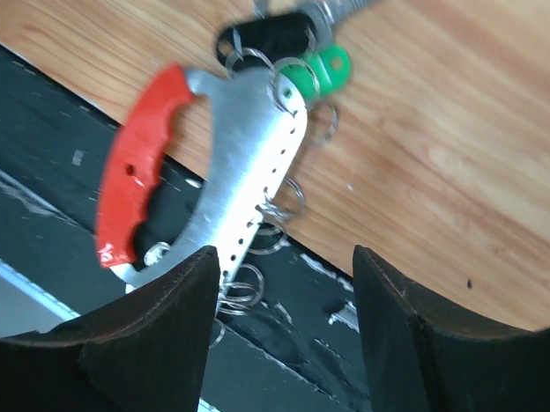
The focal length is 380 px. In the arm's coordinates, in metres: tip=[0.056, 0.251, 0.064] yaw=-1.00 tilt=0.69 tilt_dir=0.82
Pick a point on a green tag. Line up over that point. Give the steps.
Green tag: at (327, 62)
Going straight down, the gripper lands at: (296, 222)
Error right in the image ~ 0.016 m
Error up in the image ~ 0.079 m
Image right, in the arm's axes = (cos(yaw), sin(yaw)) = (cos(-1.00), sin(-1.00)) = (0.540, -0.841)
Image up, in the arm's axes = (-sin(yaw), cos(yaw)) = (0.841, 0.540)
Move = error right * image right + error up * image up = 0.016 * (0.540, -0.841) + 0.079 * (0.841, 0.540) = (0.075, 0.029) m
Goal = tip + move = (0.056, 0.251) + (0.075, 0.029) = (0.131, 0.280) m
Length of the move = sqrt(0.075**2 + 0.029**2) = 0.080 m
Lined up before moving (within 0.02 m)? 0.080 >= 0.02, so no
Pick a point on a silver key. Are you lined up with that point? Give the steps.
Silver key: at (332, 17)
Going straight down, the gripper lands at: (296, 222)
Error right in the image ~ 0.018 m
Error up in the image ~ 0.099 m
Image right, in the arm's axes = (cos(yaw), sin(yaw)) = (cos(-1.00), sin(-1.00)) = (0.540, -0.841)
Image up, in the arm's axes = (-sin(yaw), cos(yaw)) = (0.841, 0.540)
Move = error right * image right + error up * image up = 0.018 * (0.540, -0.841) + 0.099 * (0.841, 0.540) = (0.093, 0.038) m
Goal = tip + move = (0.056, 0.251) + (0.093, 0.038) = (0.149, 0.289) m
Length of the move = sqrt(0.093**2 + 0.038**2) = 0.100 m
Lined up (within 0.02 m)? 0.100 >= 0.02, so no
